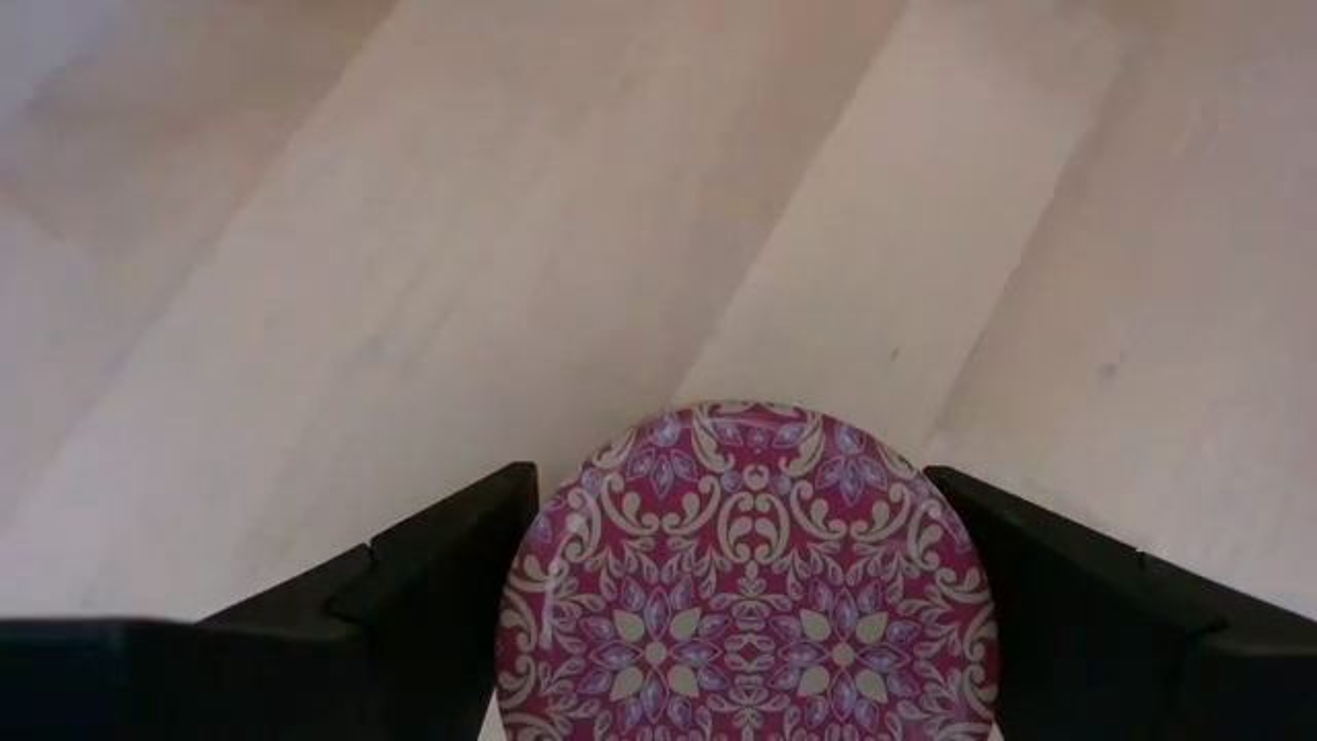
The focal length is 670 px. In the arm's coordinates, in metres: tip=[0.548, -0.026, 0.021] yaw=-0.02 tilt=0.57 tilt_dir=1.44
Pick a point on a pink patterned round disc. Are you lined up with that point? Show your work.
Pink patterned round disc: at (752, 587)
Going straight down, the gripper lands at: (726, 493)
Error right in the image ≈ -0.002 m
Error up in the image ≈ -0.012 m
Image right, in the arm's axes = (cos(yaw), sin(yaw)) = (cos(-0.02), sin(-0.02)) = (1.000, -0.020)
Image up, in the arm's axes = (-sin(yaw), cos(yaw)) = (0.020, 1.000)
Move = error right × image right + error up × image up = -0.002 × (1.000, -0.020) + (-0.012) × (0.020, 1.000) = (-0.002, -0.012) m
Target = tip + move = (0.548, -0.026) + (-0.002, -0.012) = (0.546, -0.038) m
Length of the move = √((-0.002)² + (-0.012)²) = 0.012 m
Lined up (within 0.02 m)? 0.012 < 0.02, so yes
